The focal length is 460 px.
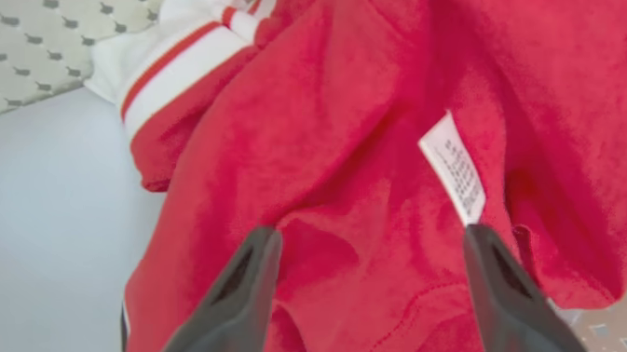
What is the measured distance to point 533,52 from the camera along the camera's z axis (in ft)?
0.347

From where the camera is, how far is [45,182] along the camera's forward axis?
19.2 cm

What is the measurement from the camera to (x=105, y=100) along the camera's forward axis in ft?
0.659

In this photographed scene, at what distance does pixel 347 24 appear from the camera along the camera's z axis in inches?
4.67

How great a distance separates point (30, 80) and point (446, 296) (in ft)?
0.568

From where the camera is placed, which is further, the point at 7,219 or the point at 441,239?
the point at 7,219

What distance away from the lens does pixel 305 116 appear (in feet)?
0.413

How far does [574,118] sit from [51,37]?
0.566 feet

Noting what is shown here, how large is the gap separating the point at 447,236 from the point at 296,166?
0.048 meters

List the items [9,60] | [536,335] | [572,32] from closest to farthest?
[536,335], [572,32], [9,60]

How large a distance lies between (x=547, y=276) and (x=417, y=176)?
0.067 m

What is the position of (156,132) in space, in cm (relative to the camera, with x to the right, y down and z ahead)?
(-5.4, -1.5, 16.7)

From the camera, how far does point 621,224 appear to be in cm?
12.6

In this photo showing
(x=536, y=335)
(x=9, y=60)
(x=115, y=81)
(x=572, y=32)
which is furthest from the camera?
(x=115, y=81)

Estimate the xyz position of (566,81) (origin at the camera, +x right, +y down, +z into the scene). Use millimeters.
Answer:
(63, -24, 108)

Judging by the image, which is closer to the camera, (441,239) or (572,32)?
(572,32)

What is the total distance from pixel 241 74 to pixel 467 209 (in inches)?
2.95

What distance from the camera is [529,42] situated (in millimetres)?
105

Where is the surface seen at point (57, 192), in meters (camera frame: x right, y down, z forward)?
(-0.102, 0.007, 0.193)

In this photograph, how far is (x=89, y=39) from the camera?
0.182 meters

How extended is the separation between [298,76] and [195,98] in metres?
0.047

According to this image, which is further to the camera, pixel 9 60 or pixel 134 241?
pixel 134 241

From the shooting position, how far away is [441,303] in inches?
5.53
